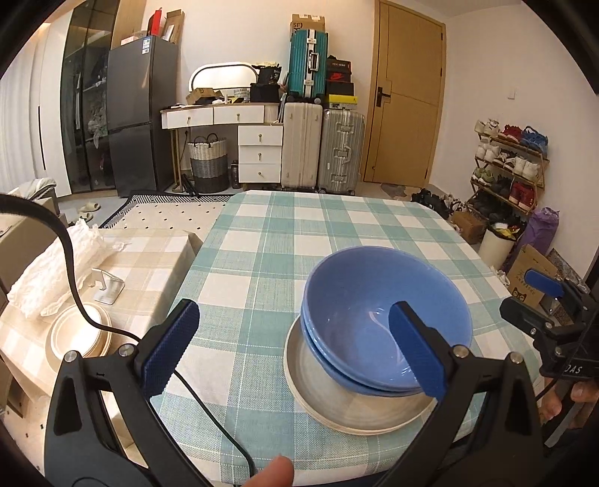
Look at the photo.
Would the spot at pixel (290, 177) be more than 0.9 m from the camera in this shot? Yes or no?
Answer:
yes
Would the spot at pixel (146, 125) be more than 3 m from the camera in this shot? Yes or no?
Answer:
no
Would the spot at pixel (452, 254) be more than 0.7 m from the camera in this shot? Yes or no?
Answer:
no
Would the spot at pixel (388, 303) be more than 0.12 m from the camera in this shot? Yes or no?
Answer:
yes
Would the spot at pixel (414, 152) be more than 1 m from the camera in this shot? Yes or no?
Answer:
yes
